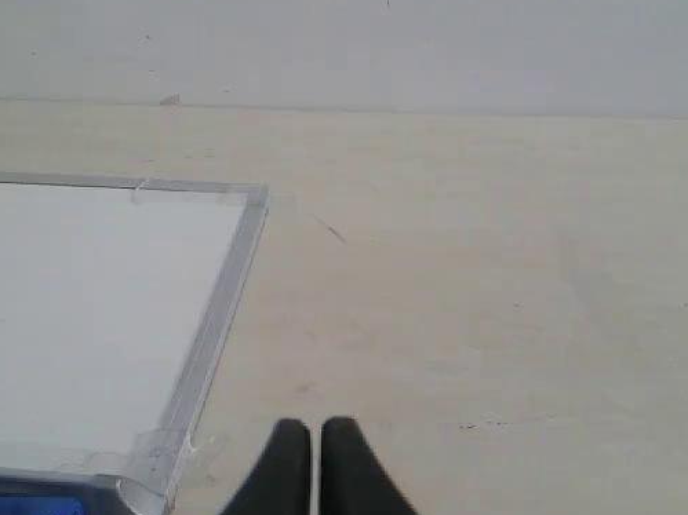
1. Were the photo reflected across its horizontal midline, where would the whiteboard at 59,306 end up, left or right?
Left
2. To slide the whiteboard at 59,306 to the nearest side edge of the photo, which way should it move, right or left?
Left
